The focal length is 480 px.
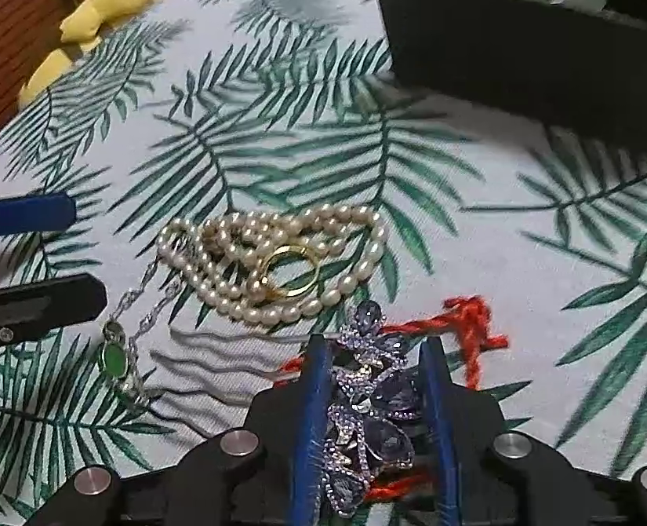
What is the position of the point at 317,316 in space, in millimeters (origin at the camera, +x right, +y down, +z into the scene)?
(-2, 17, 156)

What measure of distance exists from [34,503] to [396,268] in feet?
0.52

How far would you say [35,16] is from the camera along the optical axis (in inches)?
29.19

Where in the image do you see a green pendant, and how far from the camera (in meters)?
[114, 359], 0.166 meters

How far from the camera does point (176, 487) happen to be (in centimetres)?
7.1

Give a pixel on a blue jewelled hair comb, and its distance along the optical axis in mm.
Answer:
(366,410), 123 mm

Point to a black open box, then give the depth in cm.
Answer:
[543,34], 14.5 cm

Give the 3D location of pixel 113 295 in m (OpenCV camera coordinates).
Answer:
(-0.086, 0.014, 0.185)

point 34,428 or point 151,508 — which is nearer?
point 151,508

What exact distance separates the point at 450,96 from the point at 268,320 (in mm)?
126

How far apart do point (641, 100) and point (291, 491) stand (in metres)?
0.16

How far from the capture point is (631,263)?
5.29 inches

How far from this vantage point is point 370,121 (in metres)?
0.21

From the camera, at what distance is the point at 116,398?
157mm

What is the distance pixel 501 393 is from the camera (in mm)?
125

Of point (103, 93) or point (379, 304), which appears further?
point (103, 93)

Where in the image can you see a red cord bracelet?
(468, 326)

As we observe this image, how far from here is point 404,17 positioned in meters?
0.18

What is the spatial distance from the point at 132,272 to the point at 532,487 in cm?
16.9

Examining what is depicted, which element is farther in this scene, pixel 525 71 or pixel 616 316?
pixel 525 71

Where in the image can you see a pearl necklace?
(275, 261)

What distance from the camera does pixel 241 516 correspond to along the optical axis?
2.70 inches
